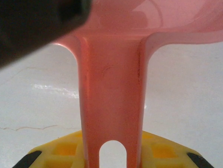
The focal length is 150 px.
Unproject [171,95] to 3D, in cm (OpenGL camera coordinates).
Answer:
(5.7, -1.1, -13.8)

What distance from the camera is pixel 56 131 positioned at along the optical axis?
0.516ft

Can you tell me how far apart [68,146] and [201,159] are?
6.1cm

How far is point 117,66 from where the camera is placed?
2.32 inches

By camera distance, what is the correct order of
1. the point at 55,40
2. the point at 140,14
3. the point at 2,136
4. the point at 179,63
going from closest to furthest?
the point at 55,40 < the point at 140,14 < the point at 179,63 < the point at 2,136

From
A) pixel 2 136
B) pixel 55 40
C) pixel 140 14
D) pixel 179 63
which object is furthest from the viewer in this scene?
pixel 2 136

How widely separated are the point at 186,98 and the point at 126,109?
0.100 meters

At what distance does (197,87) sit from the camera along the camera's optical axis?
5.30 inches

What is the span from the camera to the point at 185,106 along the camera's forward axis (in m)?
0.141

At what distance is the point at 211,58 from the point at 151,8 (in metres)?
0.073

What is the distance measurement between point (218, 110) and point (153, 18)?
112mm

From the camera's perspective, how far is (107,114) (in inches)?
2.48

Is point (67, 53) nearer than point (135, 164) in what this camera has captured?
No

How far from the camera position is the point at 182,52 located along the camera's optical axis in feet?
0.413

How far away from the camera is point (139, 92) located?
0.061 metres

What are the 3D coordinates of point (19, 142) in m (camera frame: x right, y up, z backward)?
(-0.104, -0.066, -0.164)

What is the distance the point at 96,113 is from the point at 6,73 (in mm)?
124

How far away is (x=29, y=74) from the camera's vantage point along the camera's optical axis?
0.139 meters

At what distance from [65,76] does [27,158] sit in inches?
3.38

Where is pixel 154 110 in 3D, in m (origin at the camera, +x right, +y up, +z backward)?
(0.043, -0.026, -0.144)

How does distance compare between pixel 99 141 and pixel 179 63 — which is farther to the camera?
pixel 179 63

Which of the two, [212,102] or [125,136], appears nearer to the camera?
[125,136]

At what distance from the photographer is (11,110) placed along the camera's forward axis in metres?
0.152
